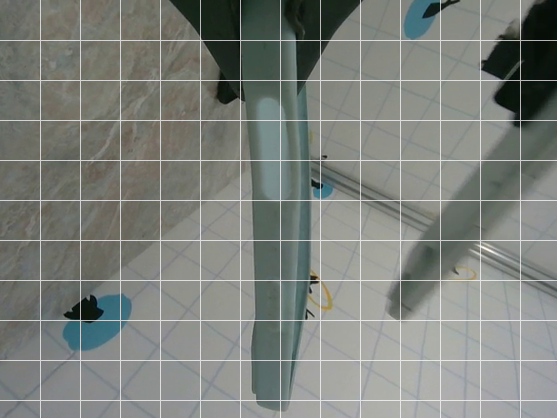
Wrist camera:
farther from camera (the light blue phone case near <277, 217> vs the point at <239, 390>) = The point at <239, 390>
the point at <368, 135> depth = 30.7 inches
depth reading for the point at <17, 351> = 14.5 inches
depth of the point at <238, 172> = 28.9 inches
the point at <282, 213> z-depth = 3.0 inches
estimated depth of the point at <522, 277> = 29.5 inches
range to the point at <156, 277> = 20.2 inches
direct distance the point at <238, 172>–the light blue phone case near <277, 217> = 26.3 inches
